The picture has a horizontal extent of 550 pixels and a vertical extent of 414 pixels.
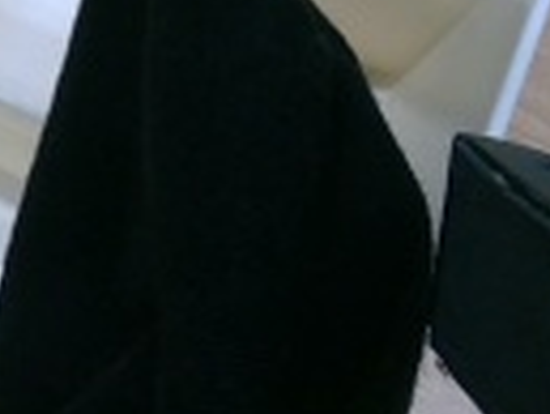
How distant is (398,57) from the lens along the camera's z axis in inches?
8.69

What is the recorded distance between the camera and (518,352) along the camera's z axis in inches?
3.48

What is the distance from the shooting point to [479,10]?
19.0 centimetres

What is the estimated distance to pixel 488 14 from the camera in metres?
0.18

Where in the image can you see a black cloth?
(202, 283)

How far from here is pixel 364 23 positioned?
0.21 m

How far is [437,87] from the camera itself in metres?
0.20

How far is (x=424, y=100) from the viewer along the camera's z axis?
0.690ft

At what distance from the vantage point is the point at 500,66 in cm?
15.8
